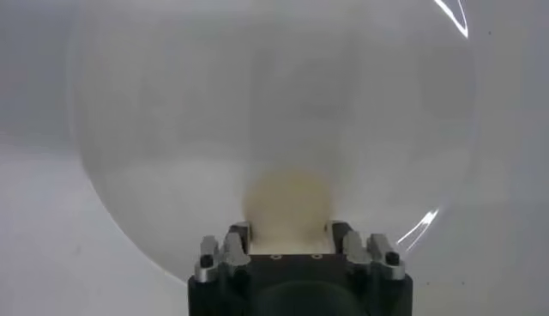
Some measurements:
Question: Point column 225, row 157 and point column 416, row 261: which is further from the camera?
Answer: Point column 416, row 261

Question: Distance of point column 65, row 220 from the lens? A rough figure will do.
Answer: 21 cm

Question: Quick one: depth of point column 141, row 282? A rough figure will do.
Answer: 22 cm

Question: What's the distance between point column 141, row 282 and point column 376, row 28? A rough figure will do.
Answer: 28 cm

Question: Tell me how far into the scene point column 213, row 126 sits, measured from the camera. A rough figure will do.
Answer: 22 cm

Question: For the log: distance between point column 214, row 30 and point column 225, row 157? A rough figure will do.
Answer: 9 cm

